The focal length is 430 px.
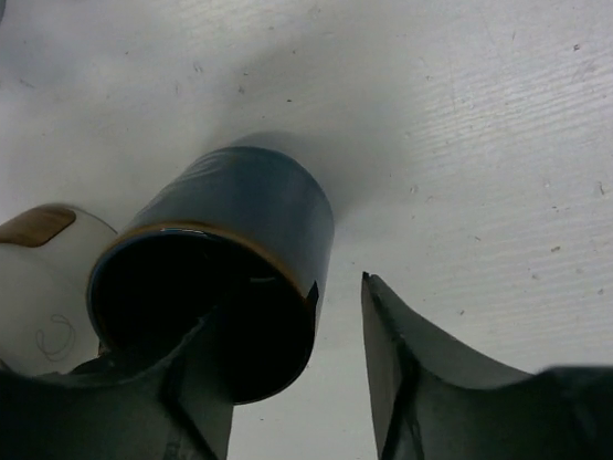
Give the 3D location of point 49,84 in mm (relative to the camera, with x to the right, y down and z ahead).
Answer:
(-105, -59, 178)

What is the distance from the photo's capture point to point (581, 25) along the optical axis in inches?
5.46

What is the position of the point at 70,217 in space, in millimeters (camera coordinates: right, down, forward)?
(-106, -6, 198)

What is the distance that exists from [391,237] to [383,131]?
4.8 centimetres

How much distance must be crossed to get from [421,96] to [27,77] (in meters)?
0.158

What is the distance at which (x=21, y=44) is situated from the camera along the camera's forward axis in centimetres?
17.2

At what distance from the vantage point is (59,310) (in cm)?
16.4

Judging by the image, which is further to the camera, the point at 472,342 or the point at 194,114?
the point at 472,342

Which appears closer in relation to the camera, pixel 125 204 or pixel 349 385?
pixel 125 204

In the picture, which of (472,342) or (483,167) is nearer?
(483,167)

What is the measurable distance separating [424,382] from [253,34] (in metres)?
0.136

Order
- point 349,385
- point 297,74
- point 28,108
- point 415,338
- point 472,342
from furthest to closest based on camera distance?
point 349,385 > point 472,342 > point 28,108 > point 297,74 > point 415,338

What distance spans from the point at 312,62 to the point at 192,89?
49 millimetres

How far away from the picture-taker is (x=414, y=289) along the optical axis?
0.653 ft

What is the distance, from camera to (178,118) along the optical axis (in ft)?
0.581

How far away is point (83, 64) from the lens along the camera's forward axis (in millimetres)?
172

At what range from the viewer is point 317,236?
5.85 inches

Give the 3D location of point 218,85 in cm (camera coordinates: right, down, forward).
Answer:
(-3.4, -5.6, 16.8)

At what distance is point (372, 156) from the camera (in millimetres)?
172

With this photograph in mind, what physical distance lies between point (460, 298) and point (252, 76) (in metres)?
0.133

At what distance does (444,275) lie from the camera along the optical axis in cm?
19.3

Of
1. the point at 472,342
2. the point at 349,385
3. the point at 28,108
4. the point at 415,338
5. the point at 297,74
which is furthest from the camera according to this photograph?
the point at 349,385

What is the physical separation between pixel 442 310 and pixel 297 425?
0.396ft
